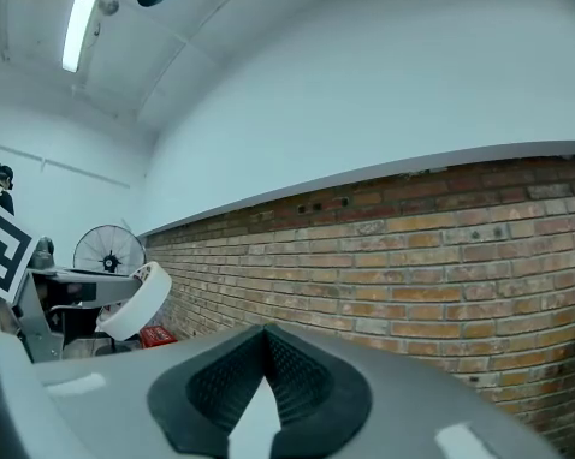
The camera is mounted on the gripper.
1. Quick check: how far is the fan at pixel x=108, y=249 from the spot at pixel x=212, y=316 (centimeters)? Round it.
~152 centimeters.
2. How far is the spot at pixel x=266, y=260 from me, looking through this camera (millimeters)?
~900 millimeters.
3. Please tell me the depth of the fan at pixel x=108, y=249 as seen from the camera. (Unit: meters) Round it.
~1.41 meters.
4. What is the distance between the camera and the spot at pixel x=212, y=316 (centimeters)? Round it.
~103 centimeters.
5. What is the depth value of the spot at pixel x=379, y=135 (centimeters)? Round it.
~58 centimeters.
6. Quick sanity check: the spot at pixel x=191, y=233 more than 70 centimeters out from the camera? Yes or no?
Yes.
